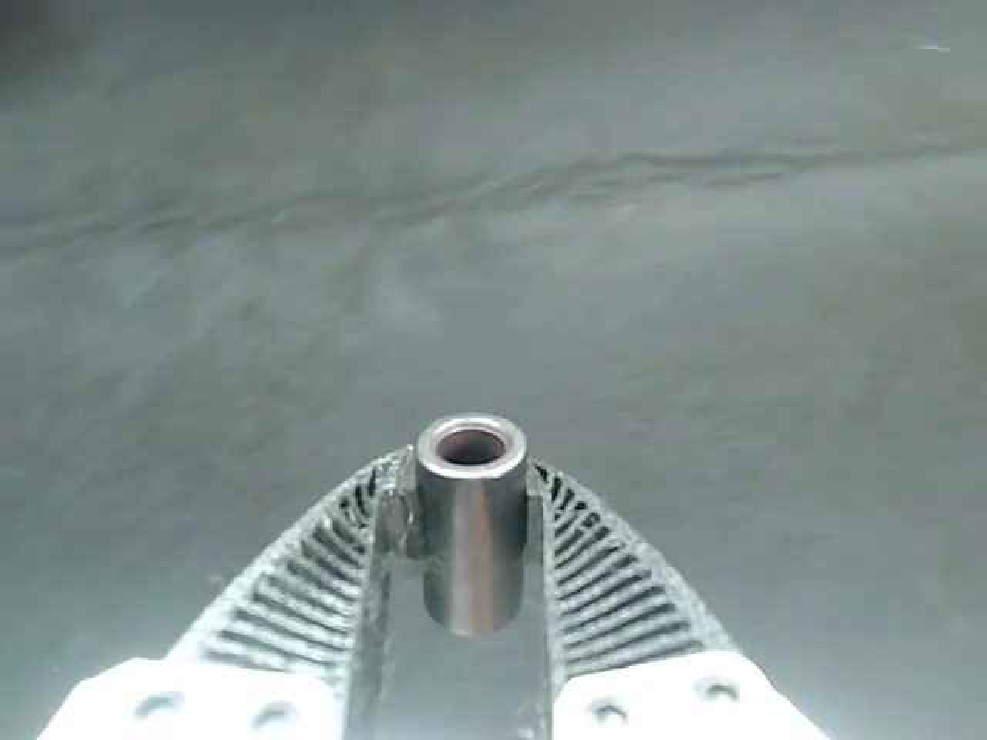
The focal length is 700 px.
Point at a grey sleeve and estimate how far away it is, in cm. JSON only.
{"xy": [471, 531], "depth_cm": 12.1}
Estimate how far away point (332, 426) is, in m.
0.21
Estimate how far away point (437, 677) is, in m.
0.19
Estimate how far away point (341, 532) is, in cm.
10.7
